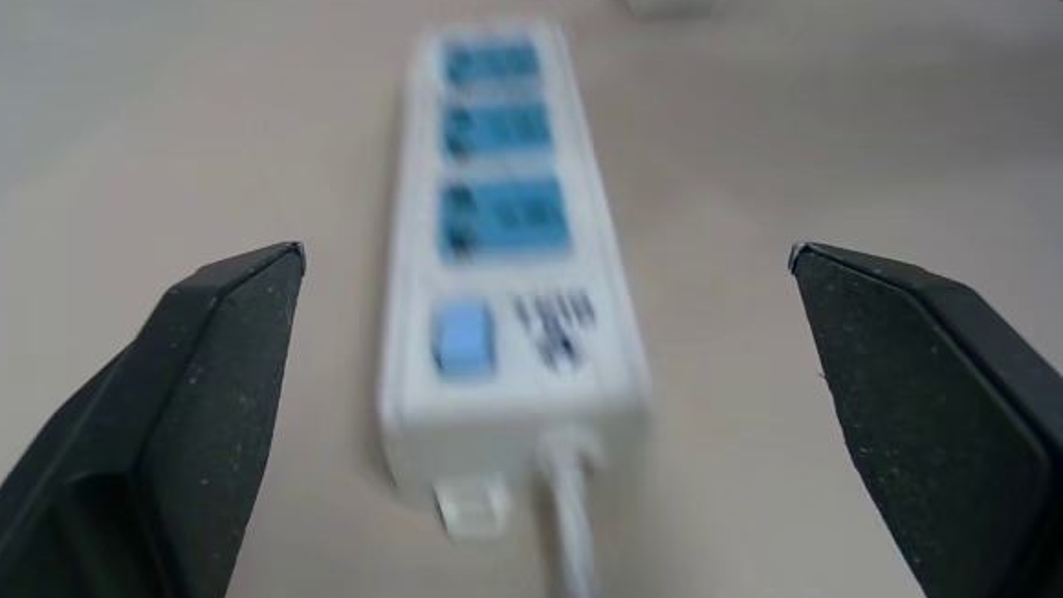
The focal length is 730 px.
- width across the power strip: 55 mm
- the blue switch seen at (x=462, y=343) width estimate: 12 mm
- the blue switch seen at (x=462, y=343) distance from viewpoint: 153 mm
